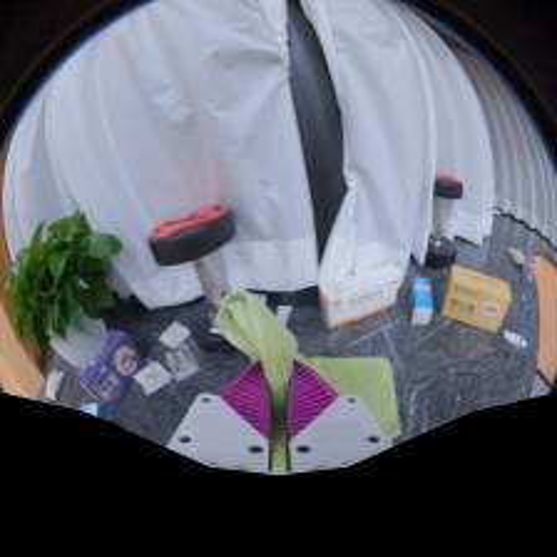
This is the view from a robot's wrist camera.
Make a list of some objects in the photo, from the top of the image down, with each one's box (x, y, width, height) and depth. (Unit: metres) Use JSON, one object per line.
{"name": "white orange box", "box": [321, 266, 82, 62], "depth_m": 0.406}
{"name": "blue white box", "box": [410, 276, 23, 50], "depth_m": 0.408}
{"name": "small white packet", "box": [276, 306, 17, 20], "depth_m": 0.494}
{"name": "small white packet", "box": [159, 323, 32, 28], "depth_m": 0.487}
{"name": "purple box", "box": [80, 331, 67, 82], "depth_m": 0.318}
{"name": "small white packet", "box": [164, 343, 35, 37], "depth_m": 0.404}
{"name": "small white packet", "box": [134, 363, 38, 32], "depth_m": 0.372}

